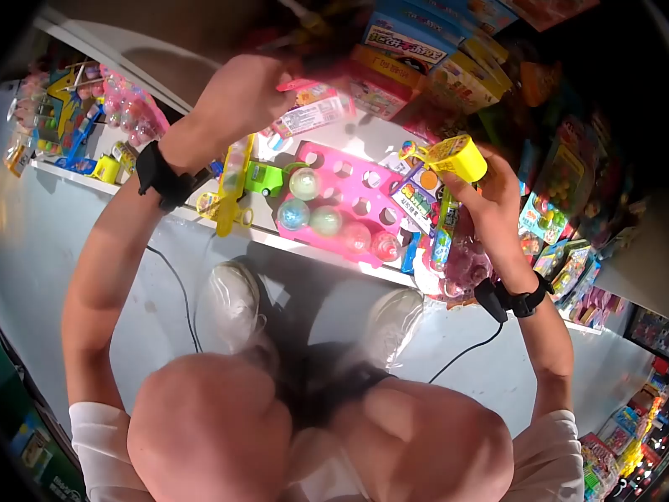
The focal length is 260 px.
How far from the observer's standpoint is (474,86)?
0.261 m

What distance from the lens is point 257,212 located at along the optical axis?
37.8cm

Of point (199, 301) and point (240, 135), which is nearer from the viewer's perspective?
point (240, 135)

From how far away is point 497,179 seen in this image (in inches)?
8.92

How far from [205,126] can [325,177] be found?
20.7 cm

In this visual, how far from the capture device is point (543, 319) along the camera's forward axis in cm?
23.6

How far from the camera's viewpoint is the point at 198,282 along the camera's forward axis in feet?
1.652

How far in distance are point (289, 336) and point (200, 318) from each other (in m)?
0.214

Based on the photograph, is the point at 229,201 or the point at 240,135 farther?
the point at 229,201

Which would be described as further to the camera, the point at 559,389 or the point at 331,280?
the point at 331,280

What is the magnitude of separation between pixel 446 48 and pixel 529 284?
29.6 centimetres

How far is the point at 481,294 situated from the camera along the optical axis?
0.300 meters

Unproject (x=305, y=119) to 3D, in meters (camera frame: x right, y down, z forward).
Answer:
(-0.040, -0.172, 0.305)

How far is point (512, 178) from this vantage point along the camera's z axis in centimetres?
21.3

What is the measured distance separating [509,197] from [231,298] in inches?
18.22

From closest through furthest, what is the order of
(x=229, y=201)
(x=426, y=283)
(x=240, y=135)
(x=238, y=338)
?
(x=240, y=135) < (x=229, y=201) < (x=426, y=283) < (x=238, y=338)

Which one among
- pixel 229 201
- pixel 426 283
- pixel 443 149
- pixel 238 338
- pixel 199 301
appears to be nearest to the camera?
pixel 443 149

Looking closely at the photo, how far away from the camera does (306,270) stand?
1.791 ft

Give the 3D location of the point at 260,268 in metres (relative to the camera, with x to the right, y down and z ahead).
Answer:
(-0.154, 0.036, 0.520)

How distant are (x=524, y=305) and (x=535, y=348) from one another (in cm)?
8.3

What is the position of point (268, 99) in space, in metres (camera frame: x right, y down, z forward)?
(-0.058, -0.129, 0.187)

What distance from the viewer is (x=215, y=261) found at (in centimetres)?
50.0

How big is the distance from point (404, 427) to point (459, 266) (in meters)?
0.271
